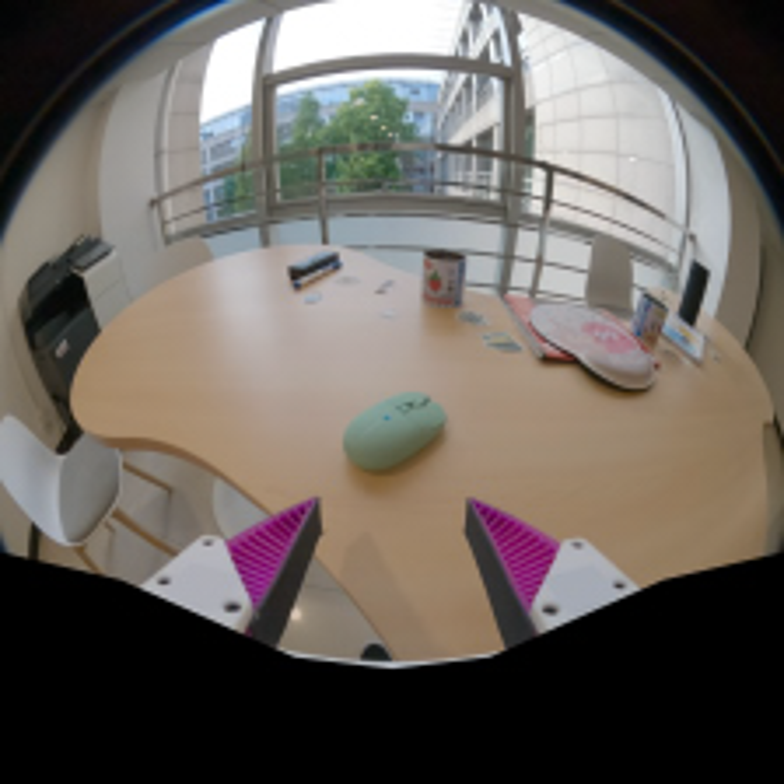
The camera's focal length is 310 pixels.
**Question:** what depth is the pale green mouse at 397,428 at
Roughly is fine.
**Answer:** 255 millimetres

**Question:** What's the pale green mouse at 397,428's width? Roughly is fine.
**Answer:** 51 millimetres

**Question:** what is distance of the small box at 442,274 to the camera
Roughly is fine.
**Answer:** 452 millimetres

**Question:** Tell me how far into the scene the light wooden table at 246,369 sits, measured from the camera. Roughly is fine.
**Answer:** 367 millimetres

